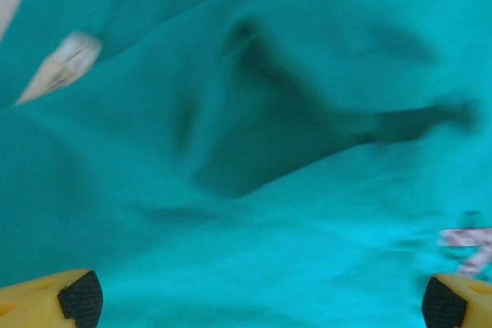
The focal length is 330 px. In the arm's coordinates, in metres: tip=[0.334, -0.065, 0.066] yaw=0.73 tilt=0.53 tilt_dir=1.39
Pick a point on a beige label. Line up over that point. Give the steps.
Beige label: pixel (72, 59)
Spot straight below the gripper: (211, 234)
Gap right in the picture: about -0.048 m
Gap up in the picture: about 0.070 m
Picture right, in the arm's axes = (cos(yaw), sin(yaw)) = (cos(0.73), sin(0.73)) = (0.745, 0.667)
Picture up, in the arm's axes = (-sin(yaw), cos(yaw)) = (-0.667, 0.745)
Move = gap right * picture right + gap up * picture up = -0.048 * (0.745, 0.667) + 0.070 * (-0.667, 0.745) = (-0.082, 0.020) m
New position = tip + move = (0.334, -0.065) + (-0.082, 0.020) = (0.252, -0.045) m
Distance to move = sqrt((-0.082)^2 + 0.020^2) = 0.084 m
Lined up before moving (within 0.02 m)? 0.084 >= 0.02, so no
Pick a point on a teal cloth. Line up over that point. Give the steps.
Teal cloth: pixel (145, 175)
Spot straight below the gripper: (211, 234)
Gap right in the picture: about -0.026 m
Gap up in the picture: about 0.027 m
Picture right, in the arm's axes = (cos(yaw), sin(yaw)) = (cos(0.73), sin(0.73)) = (0.745, 0.667)
Picture up, in the arm's axes = (-sin(yaw), cos(yaw)) = (-0.667, 0.745)
Move = gap right * picture right + gap up * picture up = -0.026 * (0.745, 0.667) + 0.027 * (-0.667, 0.745) = (-0.037, 0.003) m
New position = tip + move = (0.334, -0.065) + (-0.037, 0.003) = (0.297, -0.062) m
Distance to move = sqrt((-0.037)^2 + 0.003^2) = 0.037 m
Lined up before moving (within 0.02 m)? 0.037 >= 0.02, so no
